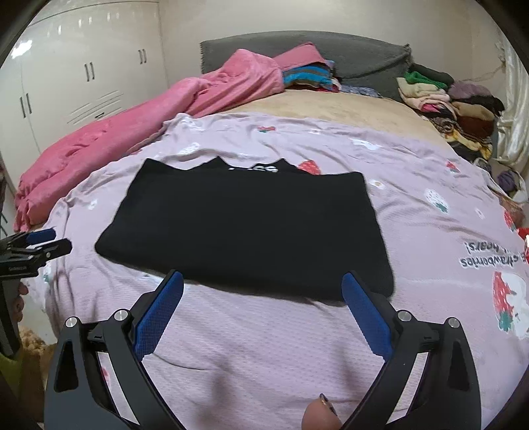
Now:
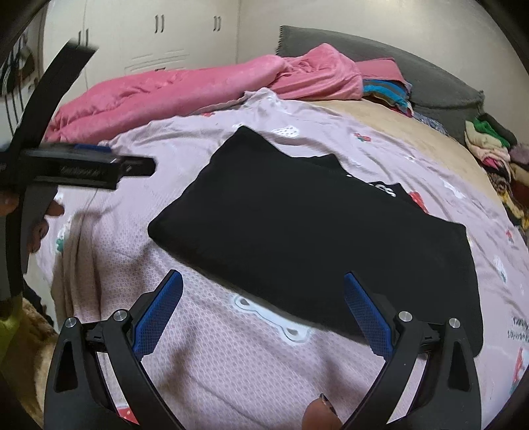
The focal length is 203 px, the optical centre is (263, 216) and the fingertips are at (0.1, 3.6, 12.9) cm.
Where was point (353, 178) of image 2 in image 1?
[237, 169]
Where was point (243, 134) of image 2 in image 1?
[148, 165]
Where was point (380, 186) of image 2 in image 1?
[258, 167]
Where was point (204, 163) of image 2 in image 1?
[124, 195]
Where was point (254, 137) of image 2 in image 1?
[156, 165]
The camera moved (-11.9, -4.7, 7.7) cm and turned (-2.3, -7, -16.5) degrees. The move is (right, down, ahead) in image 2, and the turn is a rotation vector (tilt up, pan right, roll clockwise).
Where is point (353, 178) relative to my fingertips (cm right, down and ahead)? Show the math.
Match in image 1: (237, 169)
Lens distortion: too large to triangulate
Depth by eye ≈ 28.5 cm
Right of the camera ≈ 13.9 cm
Down from the camera ≈ -5.8 cm
Offset = (right, down, depth) - fingertips = (13.9, -5.8, 28.5) - (0.1, 3.6, 12.9) = (13.8, -9.4, 15.6) cm
Is that point where the fingertips would close? no
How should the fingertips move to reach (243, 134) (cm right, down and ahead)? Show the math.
Match in image 1: (148, 165)
Lens distortion: too large to triangulate
Depth by eye ≈ 29.0 cm
Right of the camera ≈ -3.0 cm
Down from the camera ≈ -12.6 cm
Offset = (right, down, depth) - fingertips = (-3.0, -12.6, 29.0) - (0.1, 3.6, 12.9) = (-3.1, -16.2, 16.1) cm
Is that point where the fingertips would close? no
